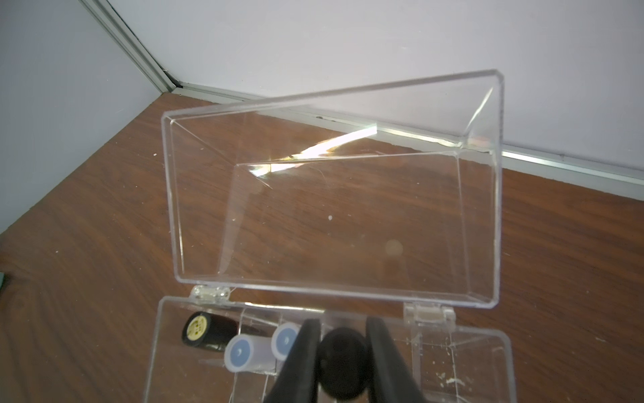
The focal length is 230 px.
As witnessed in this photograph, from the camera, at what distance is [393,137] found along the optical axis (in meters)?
0.305

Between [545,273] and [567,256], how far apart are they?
0.026 m

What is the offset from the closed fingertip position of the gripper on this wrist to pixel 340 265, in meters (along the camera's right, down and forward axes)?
(0.009, 0.010, 0.133)

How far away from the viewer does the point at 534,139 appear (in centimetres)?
24.3

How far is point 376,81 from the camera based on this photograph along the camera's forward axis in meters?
0.286

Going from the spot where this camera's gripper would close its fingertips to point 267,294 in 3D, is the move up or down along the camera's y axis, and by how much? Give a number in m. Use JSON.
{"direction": "down", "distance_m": 0.038}

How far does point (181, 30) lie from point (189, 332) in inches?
18.65

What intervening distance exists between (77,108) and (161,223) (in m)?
0.339

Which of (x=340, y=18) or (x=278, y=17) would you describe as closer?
(x=340, y=18)

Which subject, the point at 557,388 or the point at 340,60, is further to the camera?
the point at 340,60

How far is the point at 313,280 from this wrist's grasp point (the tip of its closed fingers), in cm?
13.5

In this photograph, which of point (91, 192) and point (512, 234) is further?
point (91, 192)

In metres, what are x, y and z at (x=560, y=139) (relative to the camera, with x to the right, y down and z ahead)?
(0.234, -0.060, 0.230)

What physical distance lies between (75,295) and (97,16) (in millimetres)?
463

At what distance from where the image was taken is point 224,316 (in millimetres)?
153

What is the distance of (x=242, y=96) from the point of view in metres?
0.439

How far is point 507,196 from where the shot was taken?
0.762 feet

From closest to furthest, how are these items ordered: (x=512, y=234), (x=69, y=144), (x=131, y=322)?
(x=512, y=234)
(x=131, y=322)
(x=69, y=144)

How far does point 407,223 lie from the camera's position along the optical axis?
237mm

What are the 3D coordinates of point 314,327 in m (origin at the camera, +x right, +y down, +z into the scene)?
(-0.007, 0.045, 0.086)

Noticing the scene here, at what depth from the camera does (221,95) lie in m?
0.465

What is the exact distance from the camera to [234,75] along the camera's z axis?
41.8cm

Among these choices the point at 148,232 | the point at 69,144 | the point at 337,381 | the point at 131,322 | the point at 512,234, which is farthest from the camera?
the point at 69,144

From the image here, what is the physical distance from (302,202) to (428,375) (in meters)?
0.200

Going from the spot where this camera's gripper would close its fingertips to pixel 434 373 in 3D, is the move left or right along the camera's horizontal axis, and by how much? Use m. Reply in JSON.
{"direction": "right", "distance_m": 0.077}

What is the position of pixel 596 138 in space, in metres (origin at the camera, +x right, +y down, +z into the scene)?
(0.253, -0.056, 0.214)

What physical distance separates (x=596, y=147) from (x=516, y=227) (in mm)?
112
